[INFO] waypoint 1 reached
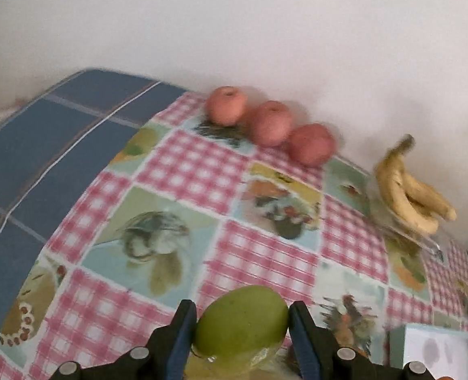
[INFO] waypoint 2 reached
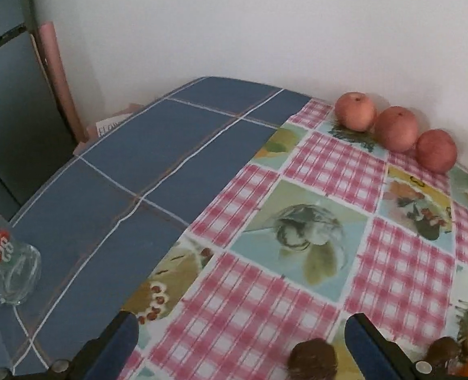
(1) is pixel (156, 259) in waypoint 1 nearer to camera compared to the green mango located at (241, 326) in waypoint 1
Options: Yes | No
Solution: No
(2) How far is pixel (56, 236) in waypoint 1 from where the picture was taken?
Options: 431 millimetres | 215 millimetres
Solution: 215 millimetres
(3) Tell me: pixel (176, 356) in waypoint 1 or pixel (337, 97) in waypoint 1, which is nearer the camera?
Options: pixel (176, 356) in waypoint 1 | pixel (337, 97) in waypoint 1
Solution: pixel (176, 356) in waypoint 1
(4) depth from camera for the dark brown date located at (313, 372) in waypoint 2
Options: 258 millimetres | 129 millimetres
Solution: 129 millimetres
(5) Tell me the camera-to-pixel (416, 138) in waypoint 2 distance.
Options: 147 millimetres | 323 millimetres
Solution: 323 millimetres
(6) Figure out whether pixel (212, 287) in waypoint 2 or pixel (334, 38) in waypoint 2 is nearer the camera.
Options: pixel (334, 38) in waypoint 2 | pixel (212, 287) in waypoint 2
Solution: pixel (212, 287) in waypoint 2
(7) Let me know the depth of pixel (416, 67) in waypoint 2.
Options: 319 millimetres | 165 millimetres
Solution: 319 millimetres
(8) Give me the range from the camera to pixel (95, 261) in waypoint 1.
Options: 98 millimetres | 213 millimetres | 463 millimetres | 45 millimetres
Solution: 213 millimetres
